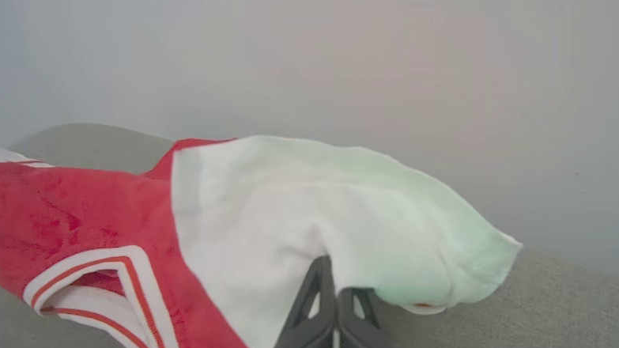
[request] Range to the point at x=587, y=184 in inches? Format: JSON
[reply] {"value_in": 15.9}
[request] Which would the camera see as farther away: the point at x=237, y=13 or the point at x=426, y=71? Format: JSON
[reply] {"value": "point at x=237, y=13"}
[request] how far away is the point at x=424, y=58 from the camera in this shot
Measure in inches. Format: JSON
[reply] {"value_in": 16.9}
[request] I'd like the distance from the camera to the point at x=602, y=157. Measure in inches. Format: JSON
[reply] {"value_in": 15.0}
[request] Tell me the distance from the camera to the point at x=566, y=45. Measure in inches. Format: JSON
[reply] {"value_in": 13.7}
